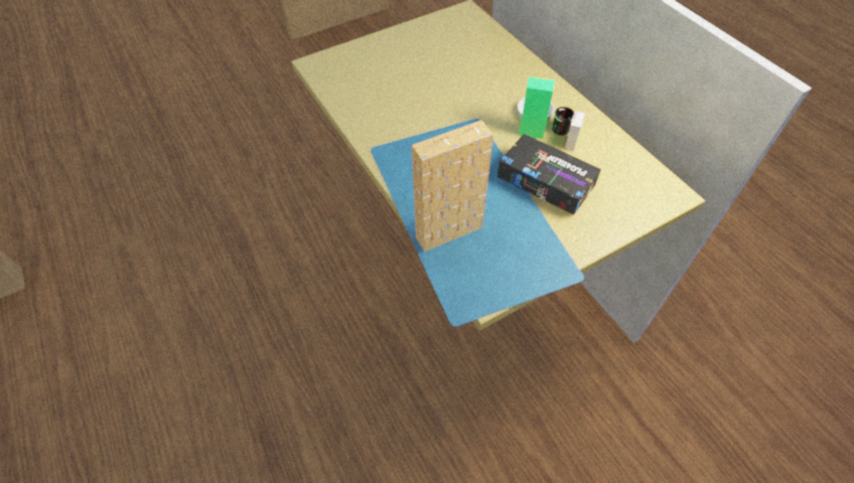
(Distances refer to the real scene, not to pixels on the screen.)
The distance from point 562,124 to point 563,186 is 21 centimeters.
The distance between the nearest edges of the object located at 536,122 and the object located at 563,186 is 5 centimeters.
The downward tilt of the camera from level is 54 deg.
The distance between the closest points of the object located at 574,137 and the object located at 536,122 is 5 centimeters.
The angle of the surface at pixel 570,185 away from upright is 90 deg.
